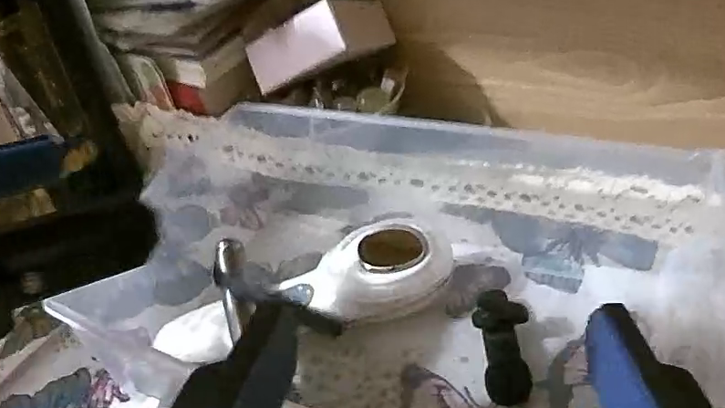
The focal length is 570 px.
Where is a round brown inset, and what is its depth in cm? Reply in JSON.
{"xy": [395, 262], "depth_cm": 24.6}
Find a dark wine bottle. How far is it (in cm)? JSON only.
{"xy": [16, 11], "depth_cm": 25.7}
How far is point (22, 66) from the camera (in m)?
0.271
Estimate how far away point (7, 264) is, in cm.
9.3
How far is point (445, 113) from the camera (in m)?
0.409
